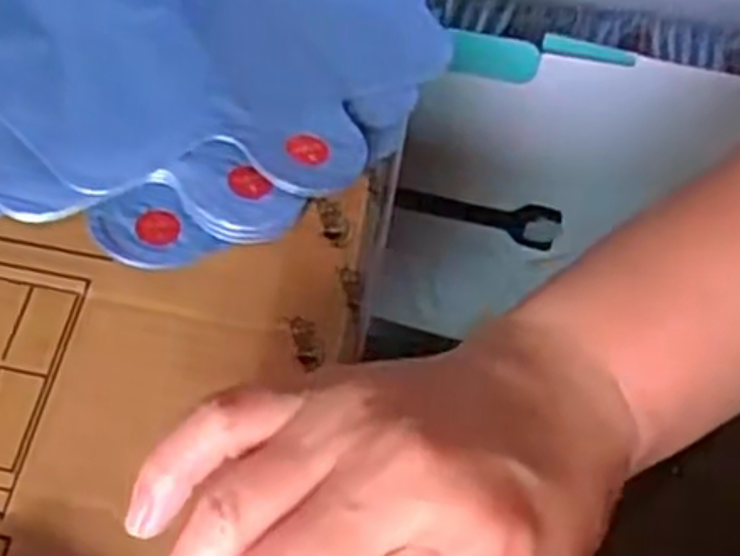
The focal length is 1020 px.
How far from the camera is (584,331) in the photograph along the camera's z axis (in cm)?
28.5

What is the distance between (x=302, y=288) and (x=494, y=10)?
1.534 feet

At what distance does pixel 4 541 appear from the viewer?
0.272m

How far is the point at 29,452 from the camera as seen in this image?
28.9cm

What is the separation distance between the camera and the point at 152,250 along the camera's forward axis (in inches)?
13.10

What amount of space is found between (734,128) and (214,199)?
35.0cm

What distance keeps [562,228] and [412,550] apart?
1.422ft

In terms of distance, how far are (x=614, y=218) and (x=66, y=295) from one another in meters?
0.392

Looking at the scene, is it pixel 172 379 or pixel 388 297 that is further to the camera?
pixel 388 297

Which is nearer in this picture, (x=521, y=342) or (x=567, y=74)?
(x=521, y=342)

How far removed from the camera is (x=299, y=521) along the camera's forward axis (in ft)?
0.743

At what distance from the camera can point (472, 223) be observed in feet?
2.097

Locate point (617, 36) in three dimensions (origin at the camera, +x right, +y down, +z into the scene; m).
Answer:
(0.174, -0.173, 0.752)

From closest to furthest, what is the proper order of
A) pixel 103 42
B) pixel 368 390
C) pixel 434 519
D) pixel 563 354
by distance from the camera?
pixel 434 519, pixel 368 390, pixel 563 354, pixel 103 42

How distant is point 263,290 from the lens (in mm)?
333

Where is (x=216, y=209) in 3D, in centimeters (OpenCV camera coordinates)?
(-5.2, -2.3, 33.8)

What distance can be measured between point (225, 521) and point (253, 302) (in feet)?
0.362

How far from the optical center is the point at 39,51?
0.380 m

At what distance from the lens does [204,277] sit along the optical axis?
0.333 meters

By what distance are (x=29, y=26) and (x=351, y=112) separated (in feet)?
0.438

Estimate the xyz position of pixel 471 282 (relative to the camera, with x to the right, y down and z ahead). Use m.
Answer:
(0.063, 0.002, 0.663)

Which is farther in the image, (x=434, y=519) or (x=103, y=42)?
(x=103, y=42)

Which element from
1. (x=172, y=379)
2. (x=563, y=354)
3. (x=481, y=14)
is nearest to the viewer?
(x=563, y=354)
